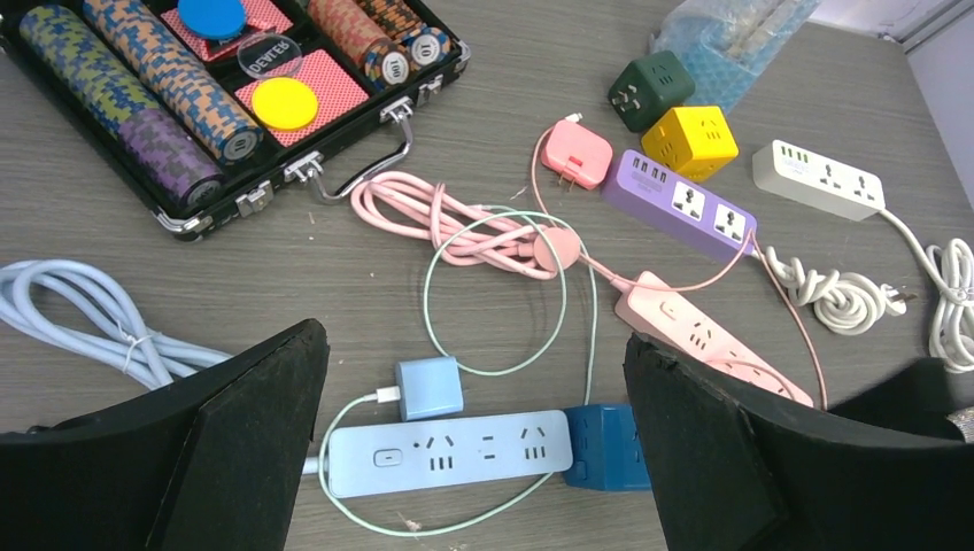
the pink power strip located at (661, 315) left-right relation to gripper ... right
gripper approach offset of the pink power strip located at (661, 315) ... 172 millimetres
